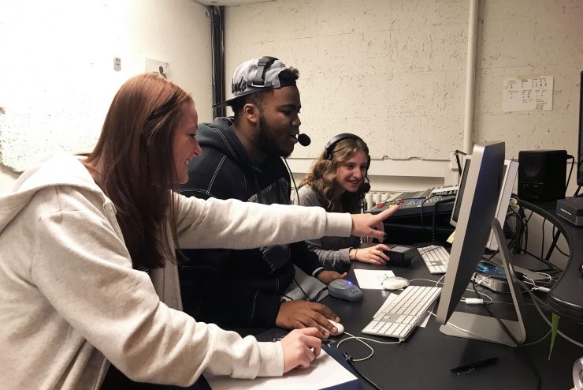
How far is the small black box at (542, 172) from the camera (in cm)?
194.2
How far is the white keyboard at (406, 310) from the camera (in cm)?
110.3
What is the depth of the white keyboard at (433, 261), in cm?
166.5
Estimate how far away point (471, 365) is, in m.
0.853
